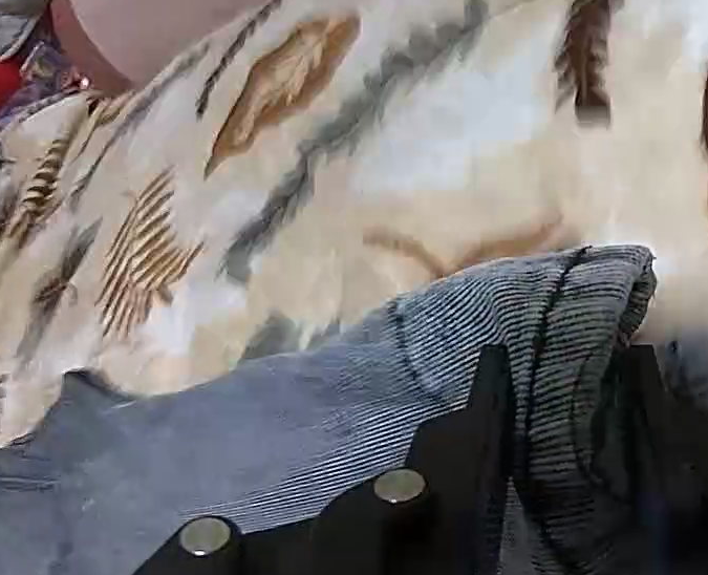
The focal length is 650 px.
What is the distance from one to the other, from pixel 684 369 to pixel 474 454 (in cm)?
13.6

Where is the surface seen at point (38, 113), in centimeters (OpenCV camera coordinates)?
(-46.5, -21.5, 81.9)

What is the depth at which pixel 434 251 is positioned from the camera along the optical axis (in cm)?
25.9

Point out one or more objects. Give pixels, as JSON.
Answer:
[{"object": "pants", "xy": [578, 302]}]

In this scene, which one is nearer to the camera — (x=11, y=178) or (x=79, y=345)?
(x=79, y=345)

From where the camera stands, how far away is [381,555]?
7.1cm

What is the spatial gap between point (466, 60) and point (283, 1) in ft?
0.96

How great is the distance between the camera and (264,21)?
55.3 centimetres

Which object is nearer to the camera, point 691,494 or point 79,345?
point 691,494

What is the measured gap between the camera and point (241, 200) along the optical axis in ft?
1.37

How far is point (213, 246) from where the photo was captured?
0.41 m

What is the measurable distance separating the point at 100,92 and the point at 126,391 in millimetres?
546

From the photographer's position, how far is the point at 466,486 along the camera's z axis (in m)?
0.08

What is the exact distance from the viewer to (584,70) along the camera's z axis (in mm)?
275

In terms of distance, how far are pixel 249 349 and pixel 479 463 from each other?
0.26 metres

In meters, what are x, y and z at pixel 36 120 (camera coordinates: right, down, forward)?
(-0.466, -0.206, 0.817)

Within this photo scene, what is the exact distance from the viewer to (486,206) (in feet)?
0.88
